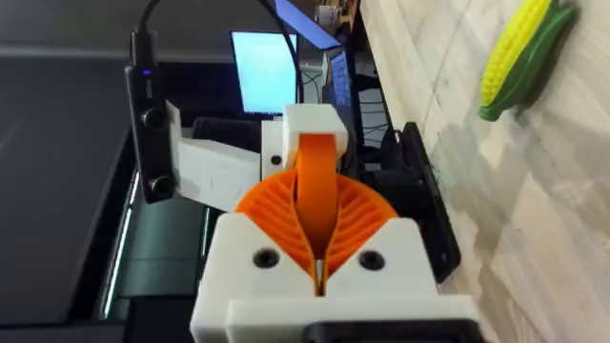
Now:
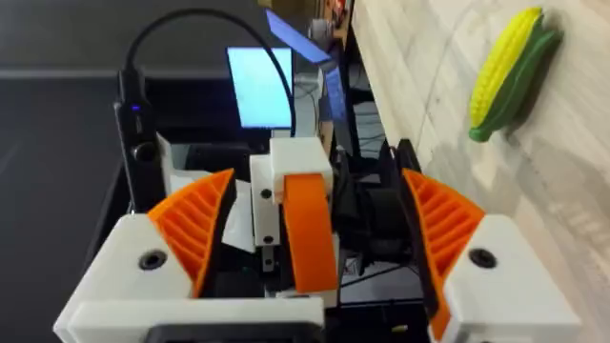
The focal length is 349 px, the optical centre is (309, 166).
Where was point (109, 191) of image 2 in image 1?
[110, 173]
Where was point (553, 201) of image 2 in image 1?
[561, 179]
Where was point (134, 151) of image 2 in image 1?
[144, 116]
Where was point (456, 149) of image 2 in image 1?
[463, 129]
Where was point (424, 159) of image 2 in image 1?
[430, 141]
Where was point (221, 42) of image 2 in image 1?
[225, 25]
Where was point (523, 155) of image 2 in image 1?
[533, 134]
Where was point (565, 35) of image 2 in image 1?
[582, 12]
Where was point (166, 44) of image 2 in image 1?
[169, 26]
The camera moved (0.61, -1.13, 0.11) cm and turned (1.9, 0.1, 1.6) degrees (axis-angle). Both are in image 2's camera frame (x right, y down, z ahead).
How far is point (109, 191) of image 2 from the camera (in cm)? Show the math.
In image 1: (110, 173)
Lens distortion: small
Without the rotation = (110, 173) rotated by (-1.9, -0.1, -1.6) degrees = (109, 190)
Disparity in y = 190 − 191 = -1 px, too small to triangulate
Estimated depth ≈ 261.0 cm
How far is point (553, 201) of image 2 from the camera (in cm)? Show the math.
In image 1: (561, 179)
Lens distortion: small
Without the rotation = (561, 179) rotated by (-1.9, -0.1, -1.6) degrees = (561, 184)
Disparity in y = 184 − 201 = -17 px
Pixels from centre = 184 − 166 = 18 px
Depth = (focal length × move down − pixels from centre × move ahead) ÷ disparity = (349 × (-1.13) − 18 × 0.11) ÷ (-17) = (-394.37 − 1.98) ÷ (-17) = -396.35 ÷ (-17) = 23.3 cm
